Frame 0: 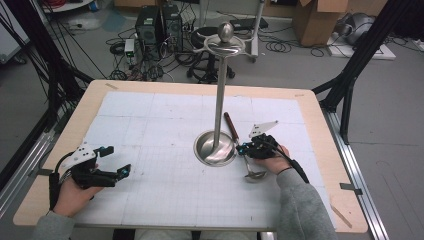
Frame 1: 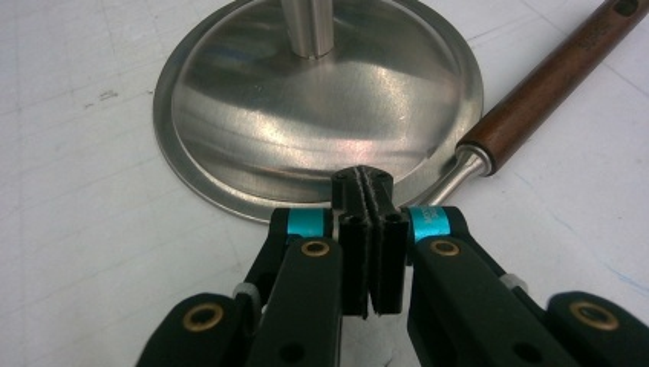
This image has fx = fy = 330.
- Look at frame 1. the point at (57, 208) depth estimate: 5 in
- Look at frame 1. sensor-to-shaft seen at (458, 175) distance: 5 in
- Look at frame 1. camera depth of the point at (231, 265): 5 in
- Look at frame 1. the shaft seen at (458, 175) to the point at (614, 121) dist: 3 in
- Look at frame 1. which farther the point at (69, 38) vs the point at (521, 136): the point at (69, 38)
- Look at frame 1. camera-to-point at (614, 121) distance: 5 in
